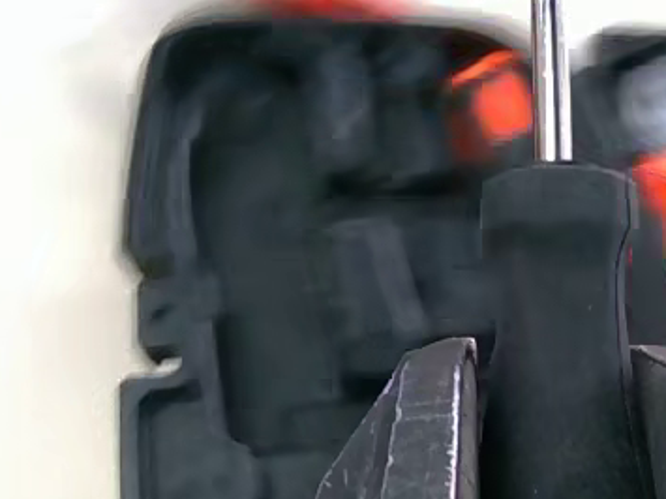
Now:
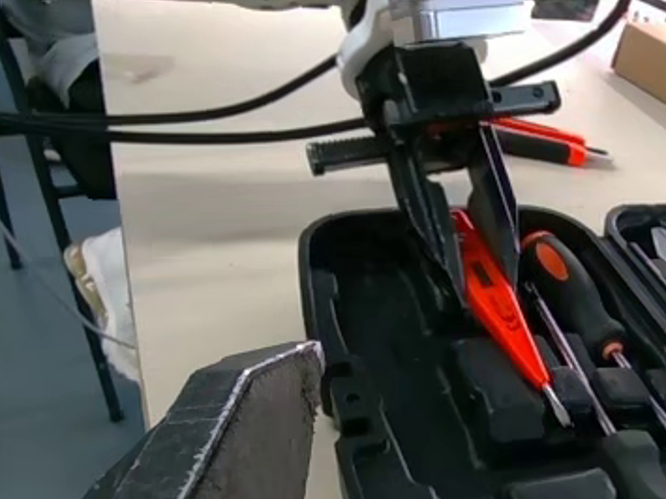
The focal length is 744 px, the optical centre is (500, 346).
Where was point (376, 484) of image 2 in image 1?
[168, 439]
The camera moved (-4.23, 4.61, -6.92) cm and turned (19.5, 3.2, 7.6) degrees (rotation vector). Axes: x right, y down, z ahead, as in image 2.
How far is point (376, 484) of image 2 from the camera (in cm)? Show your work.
In image 1: (168, 439)
Lens distortion: small
Without the rotation = (168, 439) rotated by (-19.5, -3.2, -7.6) degrees = (108, 781)
Shift in y = 781 - 484 = 297 px
Pixels from centre = 781 - 346 = 435 px
Depth = (focal length * move down - pixels from centre * move ahead) / shift = (744 * 4.61 - 435 * (-6.92)) / 297 = (3429.84 - (-3010.2)) / 297 = 6440.04 / 297 = 21.7 cm
